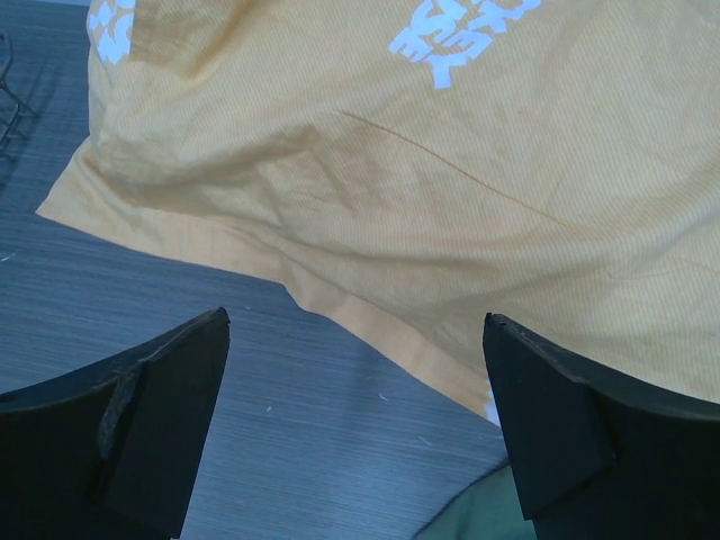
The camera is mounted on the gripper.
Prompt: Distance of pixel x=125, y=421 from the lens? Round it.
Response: 8 cm

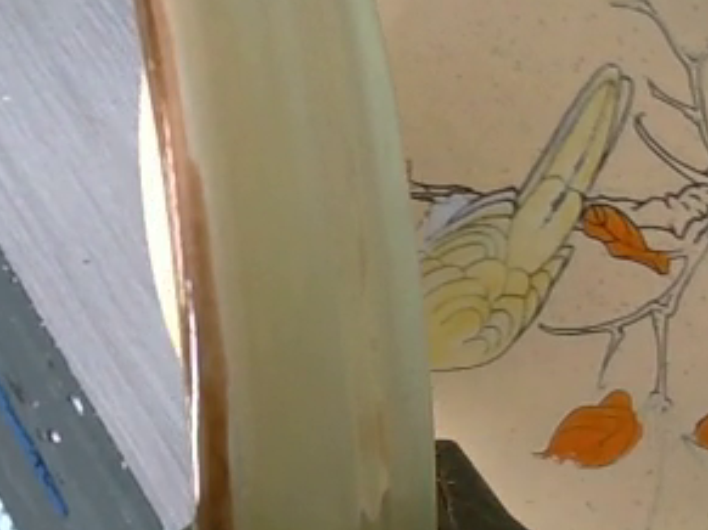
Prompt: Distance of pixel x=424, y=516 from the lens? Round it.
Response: 9 cm

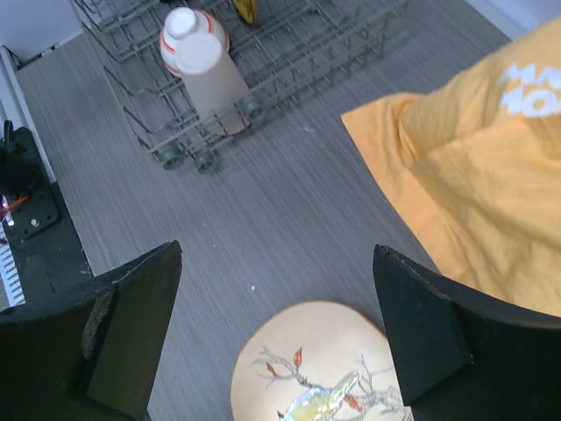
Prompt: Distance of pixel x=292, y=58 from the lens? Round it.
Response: 55 cm

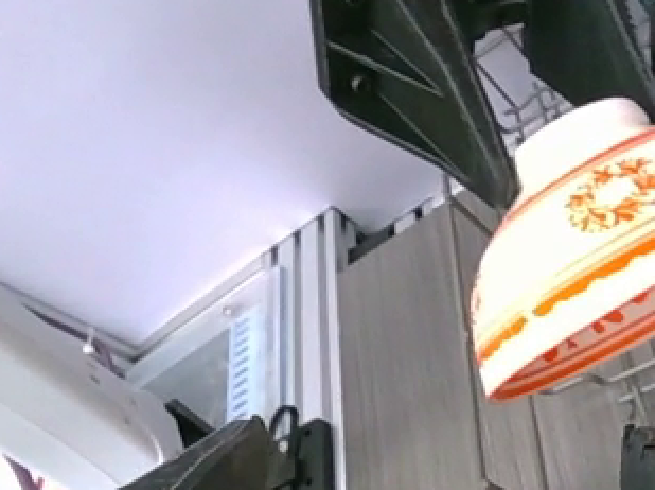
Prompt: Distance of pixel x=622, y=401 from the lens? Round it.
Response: 43 cm

